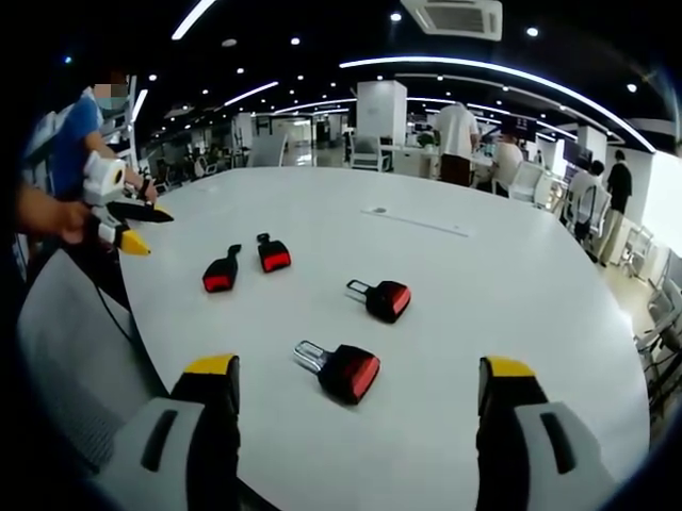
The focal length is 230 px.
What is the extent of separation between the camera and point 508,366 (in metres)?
0.079

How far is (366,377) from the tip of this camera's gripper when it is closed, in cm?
7.5

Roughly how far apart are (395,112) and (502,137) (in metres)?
3.290

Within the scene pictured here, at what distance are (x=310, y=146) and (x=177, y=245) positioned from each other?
6.306m

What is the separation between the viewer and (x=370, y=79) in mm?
4464

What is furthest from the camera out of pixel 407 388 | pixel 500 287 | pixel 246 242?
pixel 246 242

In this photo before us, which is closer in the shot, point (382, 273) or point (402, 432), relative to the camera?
point (402, 432)

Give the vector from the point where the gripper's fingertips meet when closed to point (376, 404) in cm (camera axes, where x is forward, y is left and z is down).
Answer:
(5.5, -2.1, 7.4)

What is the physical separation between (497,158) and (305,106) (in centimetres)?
608.2

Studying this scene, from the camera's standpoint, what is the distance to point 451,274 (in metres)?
0.357

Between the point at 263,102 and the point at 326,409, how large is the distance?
314.20 inches

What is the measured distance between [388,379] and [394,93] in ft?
19.332

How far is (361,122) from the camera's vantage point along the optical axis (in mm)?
4943

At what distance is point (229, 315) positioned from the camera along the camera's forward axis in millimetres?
275

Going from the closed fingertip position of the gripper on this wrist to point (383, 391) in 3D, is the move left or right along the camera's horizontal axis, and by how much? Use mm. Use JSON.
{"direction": "right", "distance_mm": 28}

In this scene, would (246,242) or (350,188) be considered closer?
(246,242)

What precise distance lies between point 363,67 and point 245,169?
187.08 inches

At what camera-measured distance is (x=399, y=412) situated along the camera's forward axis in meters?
0.171

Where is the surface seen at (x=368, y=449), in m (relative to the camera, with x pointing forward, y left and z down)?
(0.141, -0.015, 0.161)

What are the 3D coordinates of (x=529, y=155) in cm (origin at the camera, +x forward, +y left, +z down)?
(216.7, -253.1, -148.2)

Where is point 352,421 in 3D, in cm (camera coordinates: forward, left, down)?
(16.5, -0.2, 14.5)

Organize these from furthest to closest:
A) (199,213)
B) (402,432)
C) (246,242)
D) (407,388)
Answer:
(199,213), (246,242), (407,388), (402,432)

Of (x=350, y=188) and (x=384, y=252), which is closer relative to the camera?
(x=384, y=252)

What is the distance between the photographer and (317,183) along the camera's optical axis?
0.913 m

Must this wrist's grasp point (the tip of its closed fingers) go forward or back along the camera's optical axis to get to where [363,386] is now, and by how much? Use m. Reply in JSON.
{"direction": "forward", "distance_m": 0.055}

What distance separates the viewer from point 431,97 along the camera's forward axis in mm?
4884

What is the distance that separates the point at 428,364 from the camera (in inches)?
8.49
